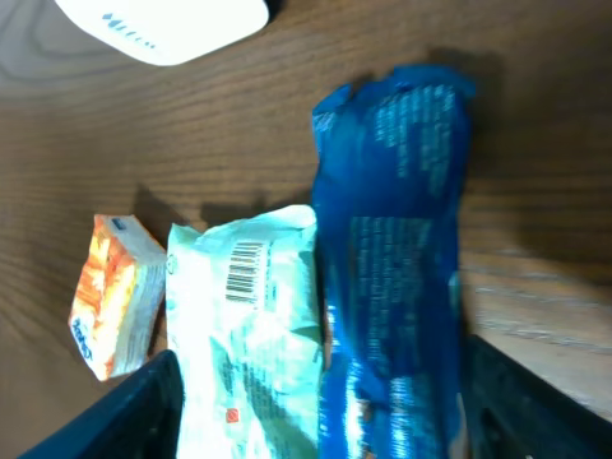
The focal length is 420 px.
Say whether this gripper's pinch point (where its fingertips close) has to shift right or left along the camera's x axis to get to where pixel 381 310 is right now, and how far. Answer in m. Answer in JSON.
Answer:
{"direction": "right", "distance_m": 0.020}

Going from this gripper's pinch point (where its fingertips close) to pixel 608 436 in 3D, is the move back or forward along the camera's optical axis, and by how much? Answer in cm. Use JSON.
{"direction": "back", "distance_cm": 3.9}

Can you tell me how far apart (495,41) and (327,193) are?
0.073 meters

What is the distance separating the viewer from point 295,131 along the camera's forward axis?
0.576 ft

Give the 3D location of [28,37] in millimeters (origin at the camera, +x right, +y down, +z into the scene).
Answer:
(-225, -156, 334)

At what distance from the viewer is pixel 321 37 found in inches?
6.58

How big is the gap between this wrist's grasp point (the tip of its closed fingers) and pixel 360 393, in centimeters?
2.4

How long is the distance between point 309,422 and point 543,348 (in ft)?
0.290

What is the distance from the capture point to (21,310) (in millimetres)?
348

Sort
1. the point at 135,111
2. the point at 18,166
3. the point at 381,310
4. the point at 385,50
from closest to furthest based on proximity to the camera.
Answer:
the point at 381,310 → the point at 385,50 → the point at 135,111 → the point at 18,166

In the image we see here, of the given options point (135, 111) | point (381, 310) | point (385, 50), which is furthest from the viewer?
point (135, 111)

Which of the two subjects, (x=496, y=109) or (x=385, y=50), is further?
(x=385, y=50)

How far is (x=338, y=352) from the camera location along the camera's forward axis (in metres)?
0.119

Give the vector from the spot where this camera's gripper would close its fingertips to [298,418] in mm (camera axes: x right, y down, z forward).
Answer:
(-3, 39, 65)

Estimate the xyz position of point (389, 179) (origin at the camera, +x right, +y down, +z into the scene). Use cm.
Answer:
(2.2, -1.3, 11.0)

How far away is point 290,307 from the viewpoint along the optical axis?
0.509 feet

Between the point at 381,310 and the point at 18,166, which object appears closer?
the point at 381,310

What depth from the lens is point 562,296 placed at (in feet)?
0.389

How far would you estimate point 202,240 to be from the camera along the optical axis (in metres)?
0.172

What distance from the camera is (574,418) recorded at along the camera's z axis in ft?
0.198

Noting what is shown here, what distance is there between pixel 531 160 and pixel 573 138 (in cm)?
1.2

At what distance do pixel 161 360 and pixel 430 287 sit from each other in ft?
0.242

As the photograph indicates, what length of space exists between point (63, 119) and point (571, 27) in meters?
0.313

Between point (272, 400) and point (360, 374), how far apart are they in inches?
2.52

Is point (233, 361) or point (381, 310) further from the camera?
point (233, 361)

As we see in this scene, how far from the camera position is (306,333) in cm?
16.0

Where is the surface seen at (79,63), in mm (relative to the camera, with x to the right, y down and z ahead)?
(-156, -115, 283)
